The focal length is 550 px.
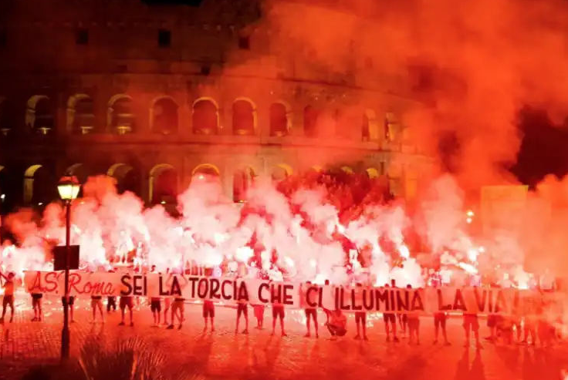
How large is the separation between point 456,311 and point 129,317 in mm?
8439

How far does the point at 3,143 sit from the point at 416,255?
22790 mm

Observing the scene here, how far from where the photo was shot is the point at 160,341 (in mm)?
12235

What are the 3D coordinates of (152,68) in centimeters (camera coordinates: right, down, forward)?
(-716, -659, 3003)

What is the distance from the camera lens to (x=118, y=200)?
27474 mm

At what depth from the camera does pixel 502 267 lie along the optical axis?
1681 cm

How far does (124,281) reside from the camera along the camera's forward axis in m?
13.8

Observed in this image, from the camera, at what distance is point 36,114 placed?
30.7 meters

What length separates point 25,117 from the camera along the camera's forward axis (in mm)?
30019

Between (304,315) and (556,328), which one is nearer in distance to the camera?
(556,328)

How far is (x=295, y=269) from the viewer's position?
753 inches

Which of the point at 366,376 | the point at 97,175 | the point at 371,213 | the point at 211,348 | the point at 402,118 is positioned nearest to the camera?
the point at 366,376

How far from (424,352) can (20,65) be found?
2692 centimetres

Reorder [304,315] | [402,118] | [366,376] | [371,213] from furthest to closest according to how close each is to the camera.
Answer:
[402,118] > [371,213] > [304,315] > [366,376]

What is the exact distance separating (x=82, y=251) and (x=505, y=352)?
16371 mm

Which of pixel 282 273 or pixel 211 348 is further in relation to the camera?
pixel 282 273

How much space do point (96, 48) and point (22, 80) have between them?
14.5 feet

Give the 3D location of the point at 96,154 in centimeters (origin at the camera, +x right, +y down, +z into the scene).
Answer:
(-1016, -192, 2979)

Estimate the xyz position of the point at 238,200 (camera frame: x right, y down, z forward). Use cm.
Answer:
(-245, 54, 2999)

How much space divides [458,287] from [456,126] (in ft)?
21.4

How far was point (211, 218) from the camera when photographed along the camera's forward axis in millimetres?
23778

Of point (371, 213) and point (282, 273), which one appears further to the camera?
point (371, 213)

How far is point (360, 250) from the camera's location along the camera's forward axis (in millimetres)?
20329
